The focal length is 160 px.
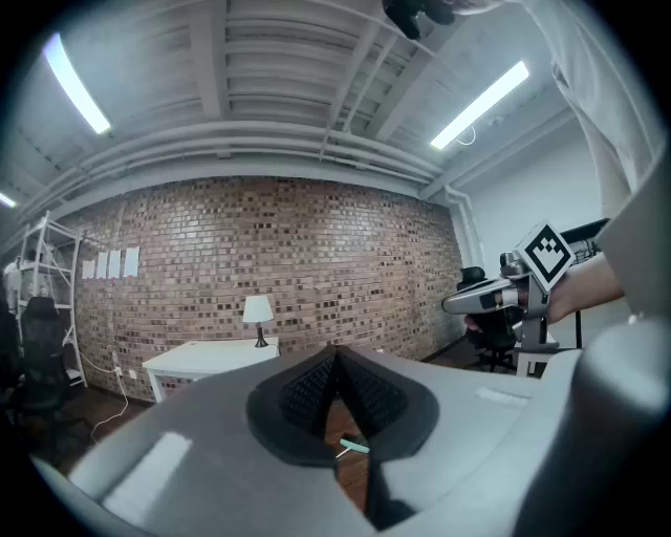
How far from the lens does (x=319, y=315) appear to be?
4.709 feet

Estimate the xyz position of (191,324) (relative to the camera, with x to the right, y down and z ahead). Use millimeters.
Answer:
(-1236, 490, 1045)

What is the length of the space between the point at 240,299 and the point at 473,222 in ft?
10.691

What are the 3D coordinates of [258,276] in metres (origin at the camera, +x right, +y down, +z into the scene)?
(-0.675, 0.075, 1.322)

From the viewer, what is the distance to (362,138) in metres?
1.372

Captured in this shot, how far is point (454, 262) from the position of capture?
7.583ft

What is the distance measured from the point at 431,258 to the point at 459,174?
4.321ft

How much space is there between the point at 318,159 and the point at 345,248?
3.968ft

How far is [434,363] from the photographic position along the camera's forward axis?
166.1cm

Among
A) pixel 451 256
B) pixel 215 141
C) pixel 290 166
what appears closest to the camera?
pixel 215 141

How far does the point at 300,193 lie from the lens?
160.5 cm

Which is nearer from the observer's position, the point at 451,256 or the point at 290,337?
the point at 290,337

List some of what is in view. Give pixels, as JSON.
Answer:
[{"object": "broom", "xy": [353, 448]}]

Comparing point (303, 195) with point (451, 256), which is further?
point (451, 256)

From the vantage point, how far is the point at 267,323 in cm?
127.5

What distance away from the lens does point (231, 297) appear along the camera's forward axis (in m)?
1.212

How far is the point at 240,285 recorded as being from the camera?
125.7 centimetres

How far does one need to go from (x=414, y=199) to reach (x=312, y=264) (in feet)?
6.383
